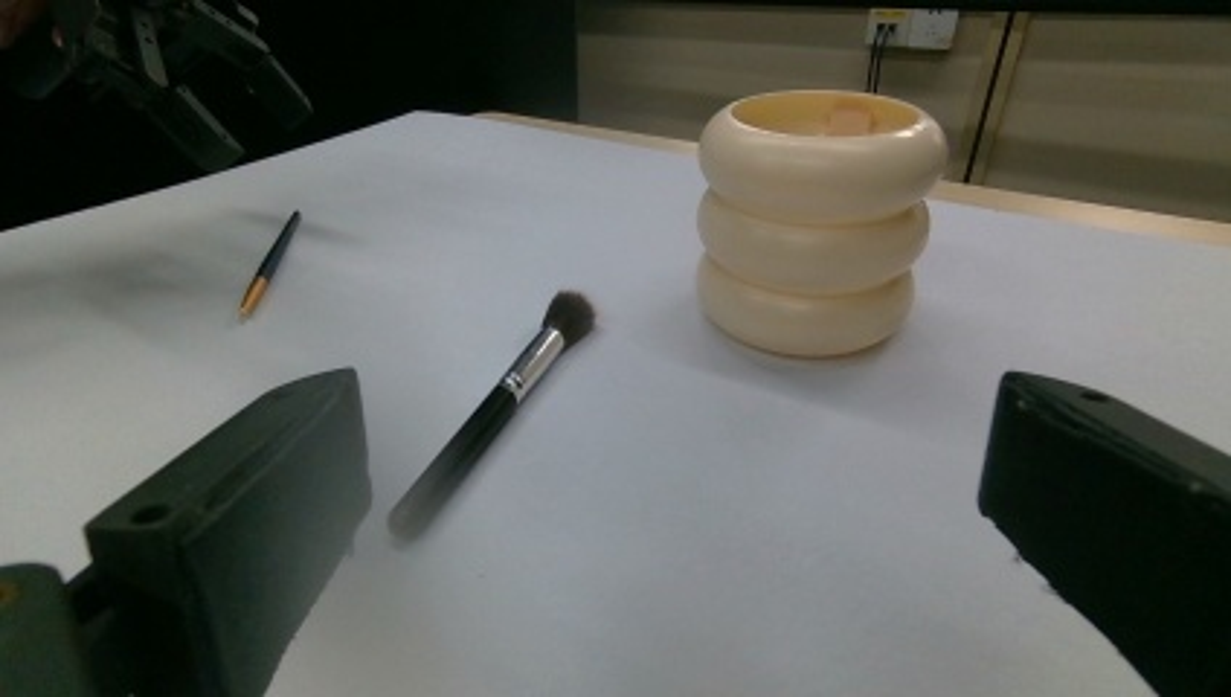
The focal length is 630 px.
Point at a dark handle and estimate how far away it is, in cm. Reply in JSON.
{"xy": [413, 515], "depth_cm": 21.6}
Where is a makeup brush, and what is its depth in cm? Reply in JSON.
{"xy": [570, 312], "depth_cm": 30.4}
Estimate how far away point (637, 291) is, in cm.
34.7
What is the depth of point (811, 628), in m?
0.181
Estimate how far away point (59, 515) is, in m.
0.229
